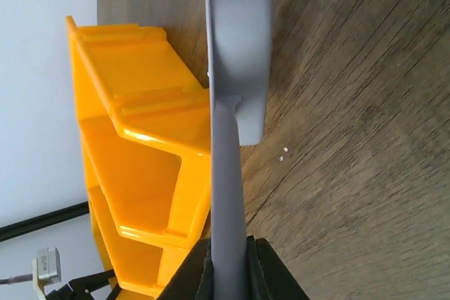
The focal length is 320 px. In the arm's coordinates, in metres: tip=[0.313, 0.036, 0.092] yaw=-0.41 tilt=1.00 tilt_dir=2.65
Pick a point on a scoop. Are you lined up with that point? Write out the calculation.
Scoop: at (240, 44)
Where the gripper would land, going straight down: (388, 185)
Error right in the picture: about -0.036 m
Error up in the picture: about 0.057 m
Picture right, in the arm's axes = (cos(yaw), sin(yaw)) = (cos(-0.41), sin(-0.41)) = (0.917, -0.399)
Picture up, in the arm's axes = (-sin(yaw), cos(yaw)) = (0.399, 0.917)
Move = error right * picture right + error up * picture up = -0.036 * (0.917, -0.399) + 0.057 * (0.399, 0.917) = (-0.010, 0.067) m
Target = tip + move = (0.313, 0.036) + (-0.010, 0.067) = (0.303, 0.103) m
Length of the move = sqrt((-0.010)^2 + 0.067^2) = 0.068 m
Lined up (within 0.02 m)? 0.068 >= 0.02, so no
